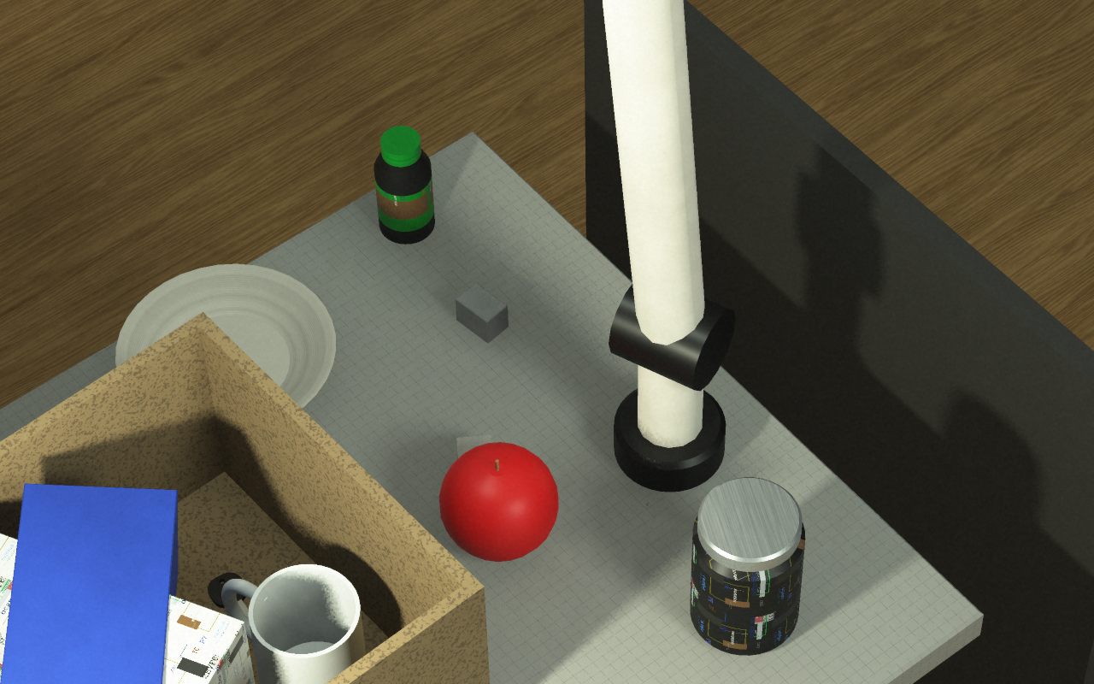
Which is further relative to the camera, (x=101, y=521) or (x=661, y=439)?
(x=661, y=439)

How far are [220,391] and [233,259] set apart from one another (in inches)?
41.21

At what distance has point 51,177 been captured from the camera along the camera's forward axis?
3201mm

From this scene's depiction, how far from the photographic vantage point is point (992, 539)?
2.298 metres

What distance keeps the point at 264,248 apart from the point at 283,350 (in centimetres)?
89.8

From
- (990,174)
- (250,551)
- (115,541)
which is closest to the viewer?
(115,541)

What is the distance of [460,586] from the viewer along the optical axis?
75.65 inches

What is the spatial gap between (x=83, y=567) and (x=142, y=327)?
0.352m

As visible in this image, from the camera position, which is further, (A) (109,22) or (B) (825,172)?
(A) (109,22)

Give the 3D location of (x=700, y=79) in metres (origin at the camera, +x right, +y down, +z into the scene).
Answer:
(0.117, -0.201, 2.303)

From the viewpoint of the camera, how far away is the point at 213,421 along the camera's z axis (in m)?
2.132

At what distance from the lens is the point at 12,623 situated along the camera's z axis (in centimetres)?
190.1

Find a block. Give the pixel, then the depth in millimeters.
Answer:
(481, 313), 2239 millimeters

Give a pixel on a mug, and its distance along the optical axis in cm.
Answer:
(300, 623), 206.5 cm

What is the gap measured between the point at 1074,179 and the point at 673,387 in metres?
1.197

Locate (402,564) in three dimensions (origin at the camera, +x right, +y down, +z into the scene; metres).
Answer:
(-0.095, 0.147, 1.985)

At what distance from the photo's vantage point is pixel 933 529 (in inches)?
93.28

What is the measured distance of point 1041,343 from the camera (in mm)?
2093

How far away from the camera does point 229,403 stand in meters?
2.089
